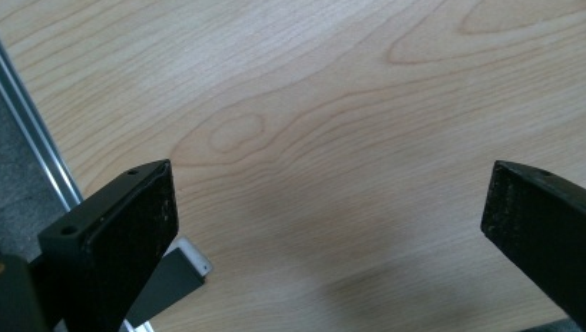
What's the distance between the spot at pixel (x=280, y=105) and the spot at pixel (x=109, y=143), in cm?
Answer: 8.7 cm
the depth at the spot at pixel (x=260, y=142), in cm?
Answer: 14.2 cm
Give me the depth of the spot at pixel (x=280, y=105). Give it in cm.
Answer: 13.7 cm
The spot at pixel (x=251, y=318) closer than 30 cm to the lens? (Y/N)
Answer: Y
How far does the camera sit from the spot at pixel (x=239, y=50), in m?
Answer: 0.134 m
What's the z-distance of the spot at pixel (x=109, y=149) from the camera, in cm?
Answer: 15.3 cm
